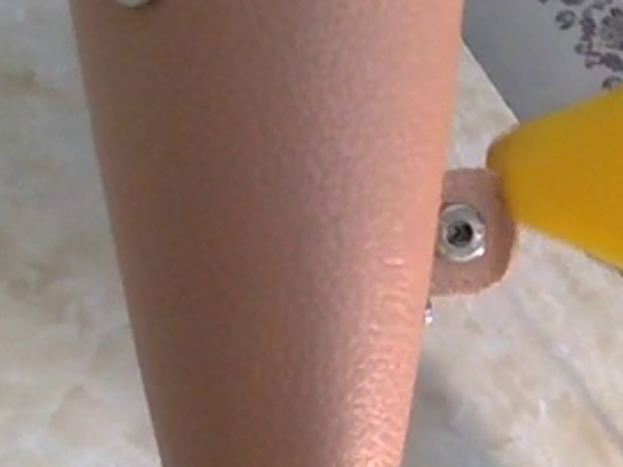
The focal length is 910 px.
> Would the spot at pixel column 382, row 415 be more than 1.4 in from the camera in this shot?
Yes
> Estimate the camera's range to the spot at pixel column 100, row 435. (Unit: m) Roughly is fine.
0.28
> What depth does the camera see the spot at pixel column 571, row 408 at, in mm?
479
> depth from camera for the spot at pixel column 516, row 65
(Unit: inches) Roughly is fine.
28
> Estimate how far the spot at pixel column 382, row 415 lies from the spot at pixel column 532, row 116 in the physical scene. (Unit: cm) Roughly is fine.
68
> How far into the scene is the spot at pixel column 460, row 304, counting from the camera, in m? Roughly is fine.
0.46
